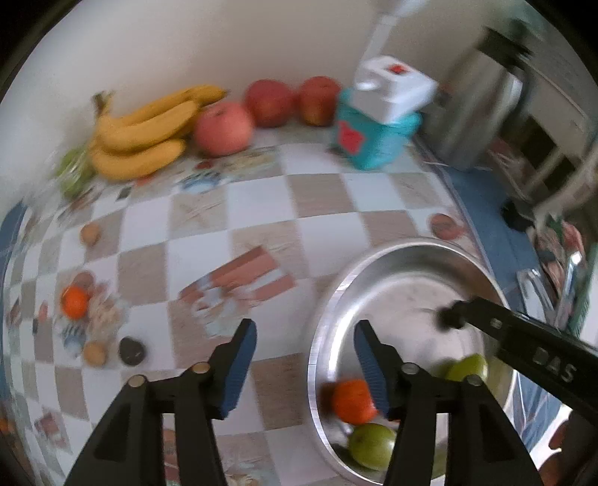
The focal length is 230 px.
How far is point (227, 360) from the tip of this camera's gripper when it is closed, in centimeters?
5.7

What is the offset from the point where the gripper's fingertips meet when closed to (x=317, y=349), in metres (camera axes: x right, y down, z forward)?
(0.010, 0.026, 0.023)

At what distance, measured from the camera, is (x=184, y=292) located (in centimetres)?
18.7

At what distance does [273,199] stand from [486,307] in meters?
0.21

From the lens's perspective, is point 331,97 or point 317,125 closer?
point 331,97

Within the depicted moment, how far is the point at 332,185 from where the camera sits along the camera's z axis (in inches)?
9.82

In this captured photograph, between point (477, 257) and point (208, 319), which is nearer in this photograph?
point (208, 319)

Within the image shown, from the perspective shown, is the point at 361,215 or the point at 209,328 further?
the point at 361,215

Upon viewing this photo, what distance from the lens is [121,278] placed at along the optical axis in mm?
183

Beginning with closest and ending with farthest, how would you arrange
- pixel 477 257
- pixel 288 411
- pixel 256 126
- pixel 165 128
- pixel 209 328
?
1. pixel 288 411
2. pixel 209 328
3. pixel 165 128
4. pixel 477 257
5. pixel 256 126

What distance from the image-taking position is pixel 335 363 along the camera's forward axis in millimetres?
174

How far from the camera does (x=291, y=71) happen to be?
279 millimetres

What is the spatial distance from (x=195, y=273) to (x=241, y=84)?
0.31 m

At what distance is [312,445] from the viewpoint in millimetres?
145

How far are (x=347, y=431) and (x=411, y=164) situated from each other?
0.34 meters

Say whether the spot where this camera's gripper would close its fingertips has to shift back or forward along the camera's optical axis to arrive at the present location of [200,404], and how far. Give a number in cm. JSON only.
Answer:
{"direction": "back", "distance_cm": 7.4}

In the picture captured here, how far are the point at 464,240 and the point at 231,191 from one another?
28.8 centimetres

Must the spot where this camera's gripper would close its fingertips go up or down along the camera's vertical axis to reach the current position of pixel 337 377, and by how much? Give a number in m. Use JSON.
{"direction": "down", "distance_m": 0.058}

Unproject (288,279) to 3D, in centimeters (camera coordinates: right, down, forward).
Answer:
(-1.3, 1.4, 20.1)

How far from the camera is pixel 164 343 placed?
0.550ft

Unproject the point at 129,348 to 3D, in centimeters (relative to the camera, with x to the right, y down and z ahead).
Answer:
(-14.9, 7.3, 14.5)

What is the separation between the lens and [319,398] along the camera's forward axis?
149 millimetres

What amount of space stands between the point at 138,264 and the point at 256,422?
0.614 ft

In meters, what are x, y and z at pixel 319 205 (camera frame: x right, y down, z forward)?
(0.017, -0.060, 0.235)

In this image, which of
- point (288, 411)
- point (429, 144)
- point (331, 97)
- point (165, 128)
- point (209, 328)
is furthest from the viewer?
point (429, 144)

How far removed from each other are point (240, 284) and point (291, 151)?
0.18 m

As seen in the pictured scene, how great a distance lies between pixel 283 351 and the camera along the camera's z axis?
0.18 m
